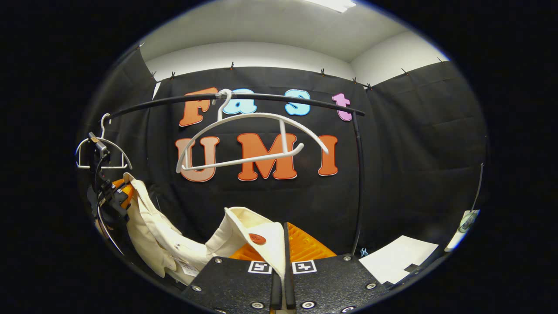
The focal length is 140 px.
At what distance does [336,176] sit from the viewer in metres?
0.957

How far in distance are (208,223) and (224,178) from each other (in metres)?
0.391

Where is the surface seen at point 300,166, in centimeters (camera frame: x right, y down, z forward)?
(13.6, 5.0, 91.0)

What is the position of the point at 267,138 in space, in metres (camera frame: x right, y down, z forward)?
(-0.076, -0.160, 0.877)

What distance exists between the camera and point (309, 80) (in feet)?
3.237

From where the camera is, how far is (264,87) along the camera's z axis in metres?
0.892

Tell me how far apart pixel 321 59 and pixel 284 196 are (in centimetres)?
216.4

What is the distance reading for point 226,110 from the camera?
2.737 feet

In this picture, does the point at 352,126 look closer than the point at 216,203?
No

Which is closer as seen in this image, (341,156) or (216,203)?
(216,203)

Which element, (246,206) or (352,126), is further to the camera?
(352,126)

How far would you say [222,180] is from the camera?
816 millimetres

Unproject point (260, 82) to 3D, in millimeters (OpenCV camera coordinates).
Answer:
(-144, -671, 903)

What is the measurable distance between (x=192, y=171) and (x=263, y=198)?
1.678ft

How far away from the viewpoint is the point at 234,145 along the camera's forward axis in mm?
834

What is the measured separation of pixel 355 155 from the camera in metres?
1.009

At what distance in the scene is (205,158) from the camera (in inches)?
31.39

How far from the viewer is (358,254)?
0.969m

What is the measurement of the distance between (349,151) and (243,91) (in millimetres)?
944

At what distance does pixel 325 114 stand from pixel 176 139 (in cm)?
111.2

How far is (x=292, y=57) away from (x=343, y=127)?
4.507ft
